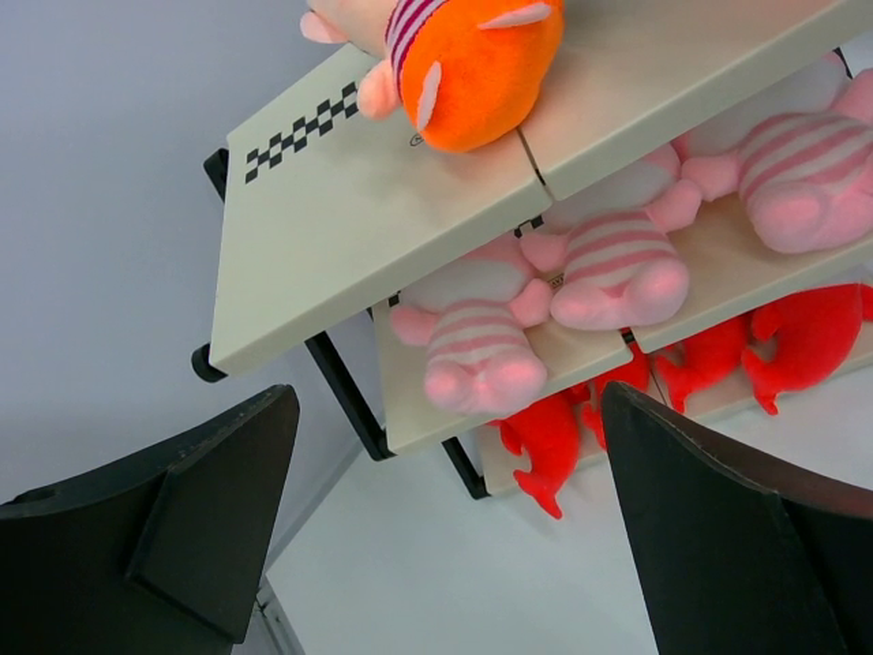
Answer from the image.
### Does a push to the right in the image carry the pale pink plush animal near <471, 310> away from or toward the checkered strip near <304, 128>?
away from

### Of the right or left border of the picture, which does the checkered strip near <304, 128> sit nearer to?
left

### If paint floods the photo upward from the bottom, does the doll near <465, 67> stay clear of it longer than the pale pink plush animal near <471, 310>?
yes

